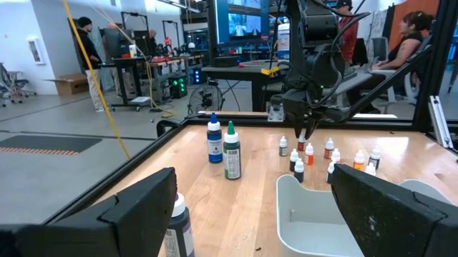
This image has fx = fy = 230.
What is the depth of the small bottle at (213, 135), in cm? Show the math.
True size ≈ 11.1 cm
Edges: (213, 113), (215, 163)
Apparent size = √((215 − 213)² + (163 − 113)²) = 50 px
Distance from the camera = focal length × true size / apparent size = 230 × 11.1 / 50 = 51.1 cm
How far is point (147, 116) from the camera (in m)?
3.309
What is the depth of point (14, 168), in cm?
205.6
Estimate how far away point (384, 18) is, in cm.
347.0
